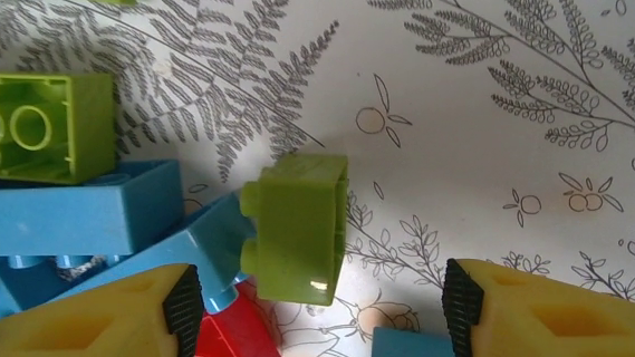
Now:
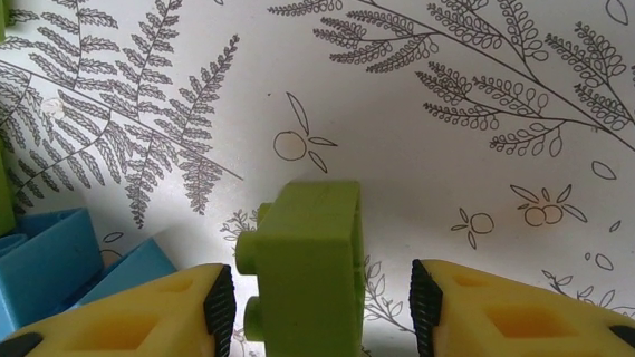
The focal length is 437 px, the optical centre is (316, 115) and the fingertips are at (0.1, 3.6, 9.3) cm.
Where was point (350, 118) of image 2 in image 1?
[427, 102]
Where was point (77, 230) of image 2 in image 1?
[170, 177]
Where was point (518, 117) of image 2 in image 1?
[572, 114]
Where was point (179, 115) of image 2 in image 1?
[275, 84]
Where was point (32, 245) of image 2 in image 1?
[136, 183]
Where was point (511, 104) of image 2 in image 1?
[567, 102]
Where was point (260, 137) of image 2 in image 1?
[345, 111]
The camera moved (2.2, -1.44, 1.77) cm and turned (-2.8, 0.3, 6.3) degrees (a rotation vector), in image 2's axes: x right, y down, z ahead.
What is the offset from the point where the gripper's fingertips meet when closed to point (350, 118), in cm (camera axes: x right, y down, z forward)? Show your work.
Match in image 1: (427, 102)
Lens distortion: small
With the camera's turn undone = (427, 102) rotated by (2.8, -0.3, -6.3) degrees = (422, 69)
Shift in x = 422 − 350 = 72 px
Pixels from centre = 422 − 316 = 106 px
Depth = (focal length × move right − pixels from centre × move ahead) ÷ shift = (437 × 2.2 − 106 × 1.77) ÷ 72 = (961.4 − 187.62) ÷ 72 = 773.78 ÷ 72 = 10.7 cm
Right of the camera = (x − centre x) × depth ÷ focal length = (350 − 316) × 10.7 ÷ 437 = 0.8 cm
Down from the camera = (y − centre y) × depth ÷ focal length = (118 − 115) × 10.7 ÷ 437 = 0.1 cm
From the fingertips = (right, down, depth) − fingertips = (0.8, 0.1, 10.7) − (0.1, 3.6, 9.3) = (0.7, -3.5, 1.4) cm
Between the fingers? no
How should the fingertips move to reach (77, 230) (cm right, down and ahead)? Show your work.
Match in image 1: (170, 177)
Lens distortion: small
With the camera's turn undone = (170, 177) rotated by (2.8, -0.3, -6.3) degrees = (175, 171)
Shift in x = 175 − 77 = 98 px
Pixels from centre = 175 − 316 = -141 px
Depth = (focal length × move right − pixels from centre × move ahead) ÷ shift = (437 × 2.2 − (-141) × 1.77) ÷ 98 = (961.4 − (-249.57)) ÷ 98 = 1210.97 ÷ 98 = 12.4 cm
Right of the camera = (x − centre x) × depth ÷ focal length = (77 − 316) × 12.4 ÷ 437 = -6.8 cm
Down from the camera = (y − centre y) × depth ÷ focal length = (230 − 115) × 12.4 ÷ 437 = 3.3 cm
From the fingertips = (right, down, depth) − fingertips = (-6.8, 3.3, 12.4) − (0.1, 3.6, 9.3) = (-6.9, -0.3, 3.1) cm
Between the fingers? no
